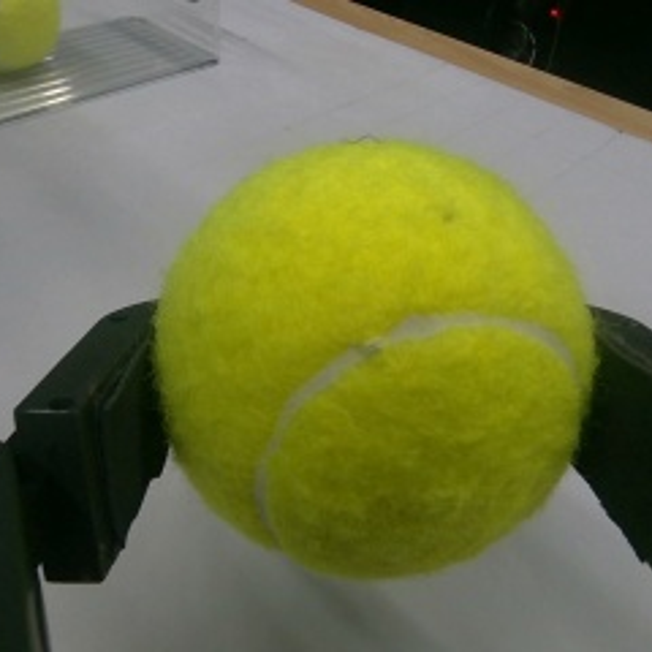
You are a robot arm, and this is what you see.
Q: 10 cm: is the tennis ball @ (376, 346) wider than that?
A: No.
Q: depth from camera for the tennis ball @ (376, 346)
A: 6.1 cm.
